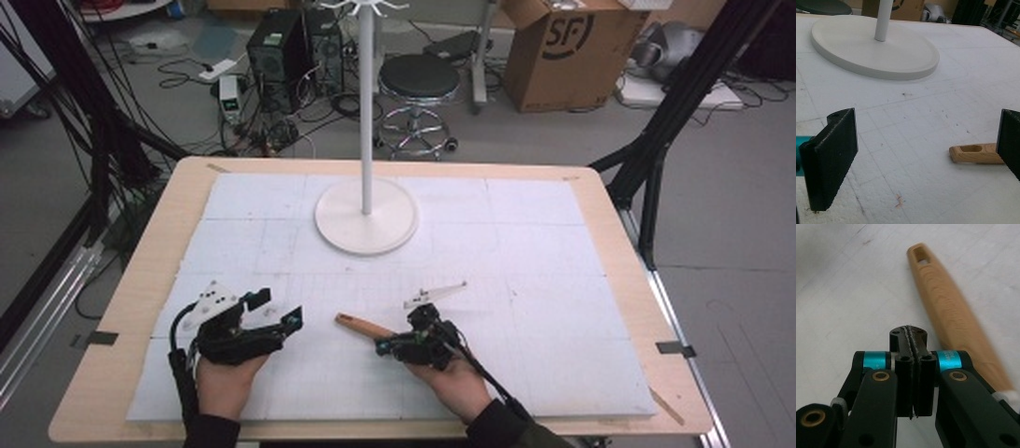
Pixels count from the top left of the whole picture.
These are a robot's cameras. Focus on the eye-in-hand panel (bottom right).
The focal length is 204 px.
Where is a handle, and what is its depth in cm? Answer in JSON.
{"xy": [954, 313], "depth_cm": 11.7}
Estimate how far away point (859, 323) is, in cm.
16.1
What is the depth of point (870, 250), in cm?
19.4
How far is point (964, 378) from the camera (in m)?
0.066
